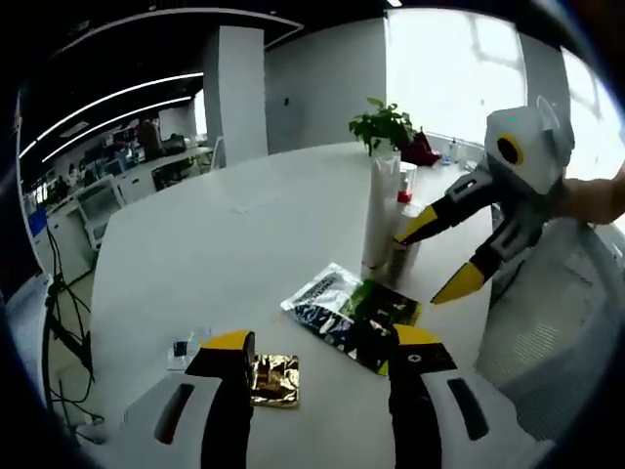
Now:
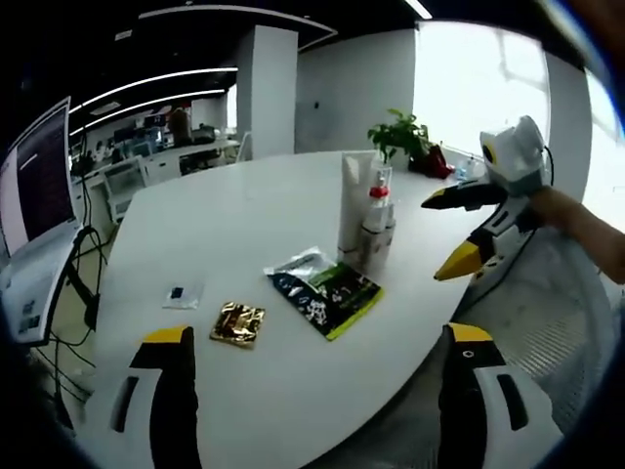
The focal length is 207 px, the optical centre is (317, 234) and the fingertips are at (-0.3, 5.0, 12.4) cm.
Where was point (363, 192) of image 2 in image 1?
[391, 199]
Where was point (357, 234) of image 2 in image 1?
[386, 246]
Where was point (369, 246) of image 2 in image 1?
[402, 259]
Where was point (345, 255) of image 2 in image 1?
[372, 271]
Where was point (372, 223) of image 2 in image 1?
[403, 233]
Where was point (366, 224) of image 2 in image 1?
[398, 235]
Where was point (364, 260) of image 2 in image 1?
[396, 274]
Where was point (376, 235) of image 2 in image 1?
[409, 247]
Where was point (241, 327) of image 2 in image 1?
[276, 384]
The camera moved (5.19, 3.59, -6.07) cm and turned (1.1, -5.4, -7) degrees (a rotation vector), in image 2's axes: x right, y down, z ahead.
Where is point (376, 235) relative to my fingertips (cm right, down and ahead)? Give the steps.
Same point in image 1: (409, 247)
Lens distortion: too large to triangulate
Depth ≈ 29.5 cm
Right of the camera ≈ 8.7 cm
Down from the camera ≈ 0.2 cm
From the fingertips = (right, down, depth) - fingertips = (8.7, 0.2, 29.5) - (-0.3, 5.0, 12.4) = (9.0, -4.8, 17.1) cm
Between the fingers? no
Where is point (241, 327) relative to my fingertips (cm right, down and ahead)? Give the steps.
Same point in image 1: (276, 384)
Lens distortion: too large to triangulate
Depth ≈ 23.5 cm
Right of the camera ≈ -9.8 cm
Down from the camera ≈ 11.9 cm
From the fingertips = (right, down, depth) - fingertips = (-9.8, 11.9, 23.5) - (-0.3, 5.0, 12.4) = (-9.5, 6.9, 11.1) cm
Between the fingers? no
